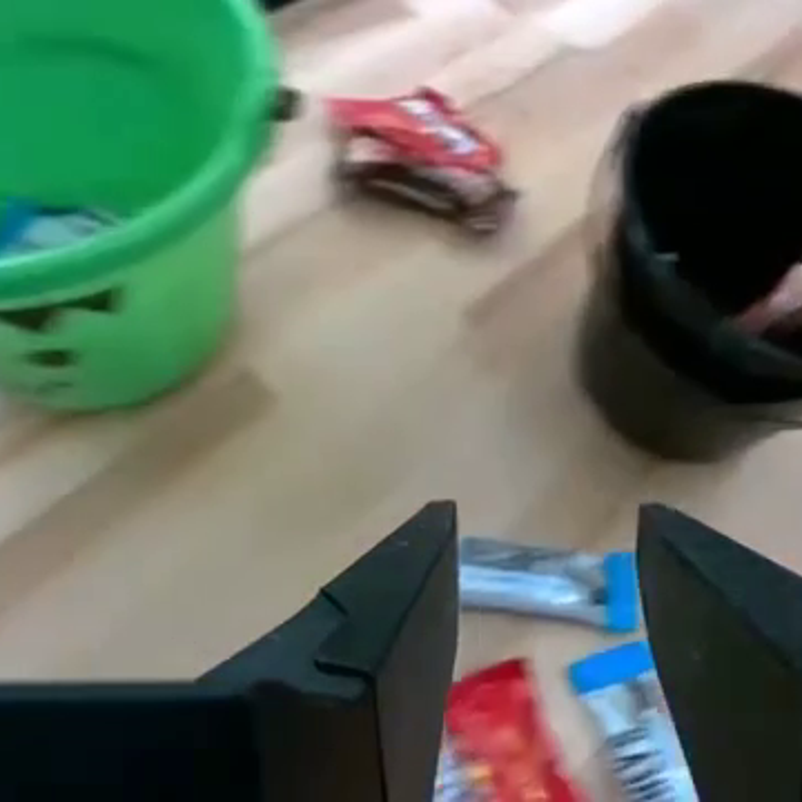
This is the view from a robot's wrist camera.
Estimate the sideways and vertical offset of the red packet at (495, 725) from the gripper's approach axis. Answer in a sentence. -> Go 0.007 m to the left and 0.150 m down.
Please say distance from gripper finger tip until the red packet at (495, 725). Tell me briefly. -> About 0.190 m.
